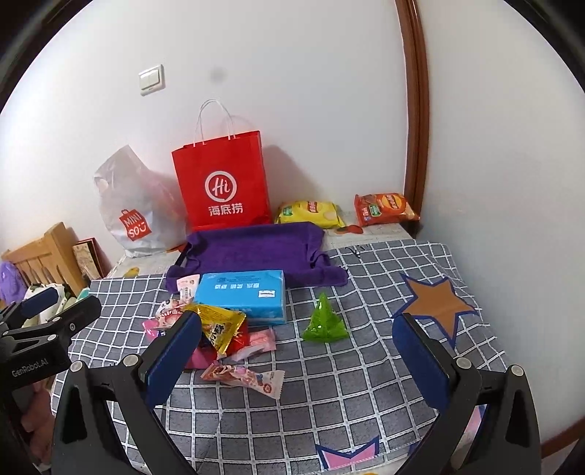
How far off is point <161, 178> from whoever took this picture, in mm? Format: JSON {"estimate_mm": 600}
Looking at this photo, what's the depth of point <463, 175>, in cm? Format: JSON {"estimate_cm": 43.8}
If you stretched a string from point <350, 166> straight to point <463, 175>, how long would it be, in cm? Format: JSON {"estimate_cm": 34.0}
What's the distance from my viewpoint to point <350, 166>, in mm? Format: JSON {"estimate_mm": 650}
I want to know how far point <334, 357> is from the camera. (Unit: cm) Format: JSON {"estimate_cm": 30.4}
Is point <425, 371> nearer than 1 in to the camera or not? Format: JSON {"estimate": false}
